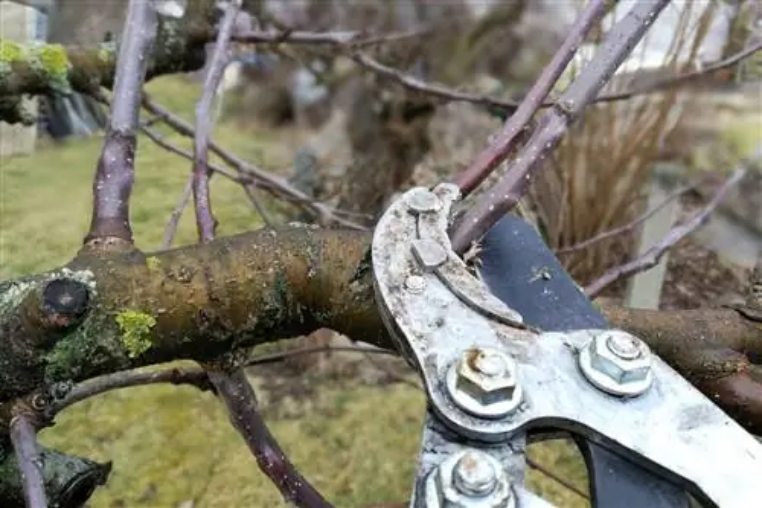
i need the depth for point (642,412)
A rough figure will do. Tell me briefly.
Roughly 14 inches from the viewpoint.
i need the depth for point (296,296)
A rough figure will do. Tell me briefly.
Roughly 16 inches from the viewpoint.
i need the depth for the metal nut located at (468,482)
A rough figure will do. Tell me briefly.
Roughly 13 inches from the viewpoint.
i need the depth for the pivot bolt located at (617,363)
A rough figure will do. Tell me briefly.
Roughly 14 inches from the viewpoint.
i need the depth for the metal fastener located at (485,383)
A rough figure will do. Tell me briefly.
Roughly 14 inches from the viewpoint.
